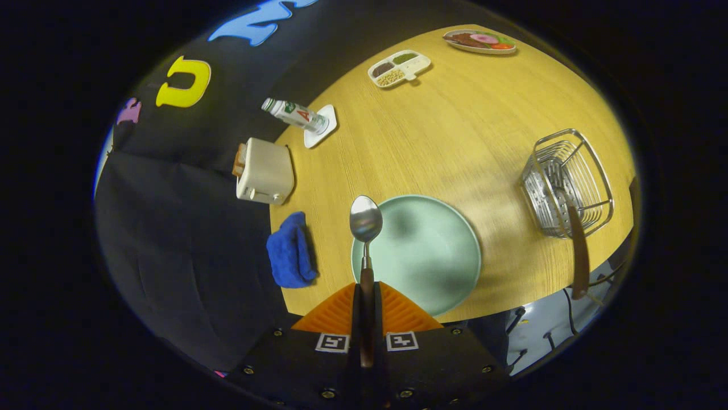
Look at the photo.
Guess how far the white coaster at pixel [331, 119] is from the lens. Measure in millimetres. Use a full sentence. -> Looking through the camera, the white coaster at pixel [331, 119] is about 449mm away.
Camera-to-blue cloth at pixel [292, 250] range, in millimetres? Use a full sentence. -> The z-distance from the camera to the blue cloth at pixel [292, 250] is 369mm.
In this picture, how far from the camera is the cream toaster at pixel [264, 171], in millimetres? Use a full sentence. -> In this image, the depth of the cream toaster at pixel [264, 171] is roughly 444mm.
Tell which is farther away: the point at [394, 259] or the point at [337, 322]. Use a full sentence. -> Between the point at [394, 259] and the point at [337, 322], the object deeper in the scene is the point at [394, 259].
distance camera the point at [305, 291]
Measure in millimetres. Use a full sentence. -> From the lens, the point at [305, 291] is about 433mm away.
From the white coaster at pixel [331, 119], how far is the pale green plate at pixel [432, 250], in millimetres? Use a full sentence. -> The vector from the white coaster at pixel [331, 119] to the pale green plate at pixel [432, 250] has a length of 450mm.
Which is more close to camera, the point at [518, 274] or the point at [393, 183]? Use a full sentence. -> Comparing the point at [518, 274] with the point at [393, 183], the nearer to the camera is the point at [518, 274].
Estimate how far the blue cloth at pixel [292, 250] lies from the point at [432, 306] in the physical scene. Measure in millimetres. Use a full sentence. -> The straight-line distance between the point at [432, 306] and the blue cloth at pixel [292, 250] is 301mm.
